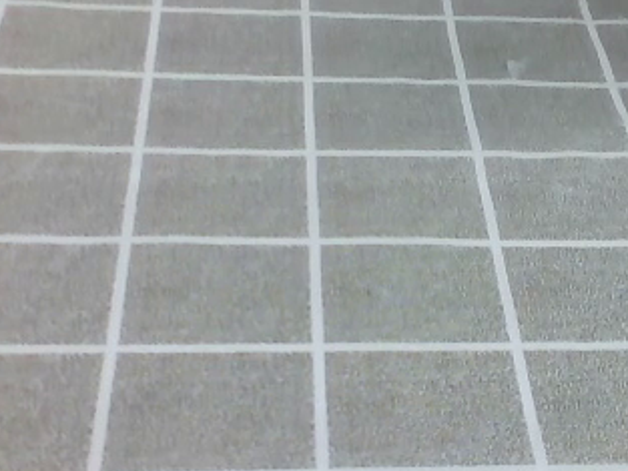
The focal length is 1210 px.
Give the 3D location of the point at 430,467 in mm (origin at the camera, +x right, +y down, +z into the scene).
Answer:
(26, 52, 266)

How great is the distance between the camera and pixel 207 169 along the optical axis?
1.143 feet

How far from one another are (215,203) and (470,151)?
0.078 m

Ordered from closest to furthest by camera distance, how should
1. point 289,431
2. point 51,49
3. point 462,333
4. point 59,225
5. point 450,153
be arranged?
point 289,431
point 462,333
point 59,225
point 450,153
point 51,49

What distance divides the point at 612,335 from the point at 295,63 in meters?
0.146

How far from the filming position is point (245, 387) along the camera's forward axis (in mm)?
284

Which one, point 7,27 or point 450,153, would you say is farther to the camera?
point 7,27

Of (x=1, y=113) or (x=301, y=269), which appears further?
(x=1, y=113)

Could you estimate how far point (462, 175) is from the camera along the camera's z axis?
0.349 m

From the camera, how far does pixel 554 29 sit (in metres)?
0.415

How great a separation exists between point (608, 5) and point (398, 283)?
0.557 ft

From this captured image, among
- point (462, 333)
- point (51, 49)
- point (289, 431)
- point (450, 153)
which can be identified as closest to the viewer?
point (289, 431)

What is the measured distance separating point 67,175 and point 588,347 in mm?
150

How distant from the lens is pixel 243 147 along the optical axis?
0.356m

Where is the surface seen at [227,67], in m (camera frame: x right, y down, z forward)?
(-0.027, -0.053, 0.389)

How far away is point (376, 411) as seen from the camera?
0.913 ft

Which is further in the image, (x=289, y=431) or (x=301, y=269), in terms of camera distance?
(x=301, y=269)

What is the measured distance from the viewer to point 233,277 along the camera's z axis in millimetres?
313

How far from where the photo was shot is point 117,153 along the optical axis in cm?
35.3

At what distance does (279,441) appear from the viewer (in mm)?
271

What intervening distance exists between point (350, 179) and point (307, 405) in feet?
0.287

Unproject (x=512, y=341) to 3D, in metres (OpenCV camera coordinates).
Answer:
(0.049, 0.026, 0.297)

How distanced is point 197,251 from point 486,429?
0.093 m
